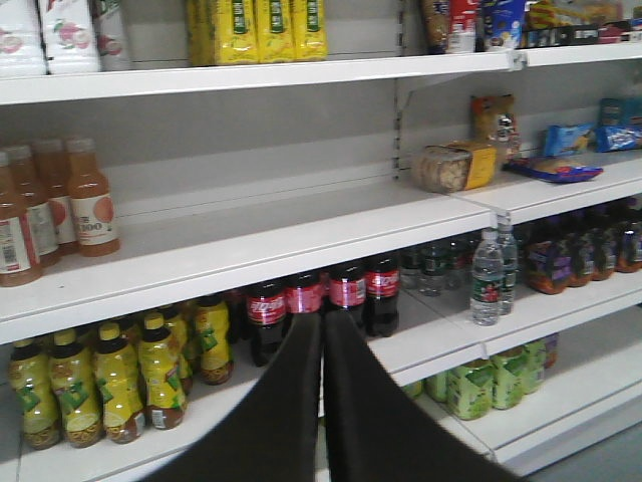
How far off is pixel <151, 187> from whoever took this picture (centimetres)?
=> 101.4cm.
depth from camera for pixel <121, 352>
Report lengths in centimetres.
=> 78.9cm.
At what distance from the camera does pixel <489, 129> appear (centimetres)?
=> 125.4cm.
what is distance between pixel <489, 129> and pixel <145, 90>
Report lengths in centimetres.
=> 90.4cm.
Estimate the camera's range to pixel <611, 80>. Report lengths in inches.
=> 58.4in.
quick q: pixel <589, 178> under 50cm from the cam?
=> Nope.
